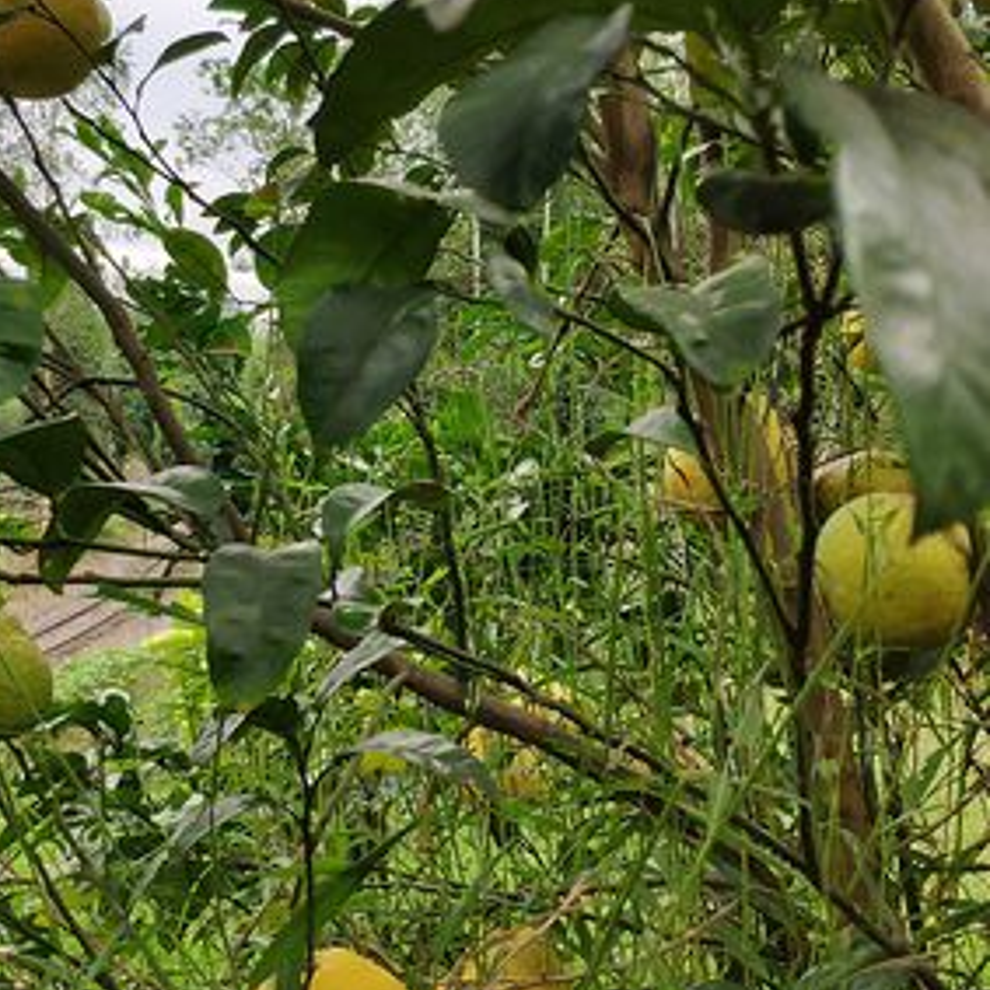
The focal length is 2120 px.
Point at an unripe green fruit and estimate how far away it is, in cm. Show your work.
Location: (893, 575)
Endpoints: (827, 519), (960, 631)
Apparent size = √((960 - 827)² + (631 - 519)²) = 174 px
True size ≈ 12.3 cm
Depth = focal length · true size / apparent size = 2120 · 12.3 / 174 = 149.9 cm
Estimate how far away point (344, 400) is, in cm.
101.8
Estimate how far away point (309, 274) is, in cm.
107.4
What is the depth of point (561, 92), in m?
0.856
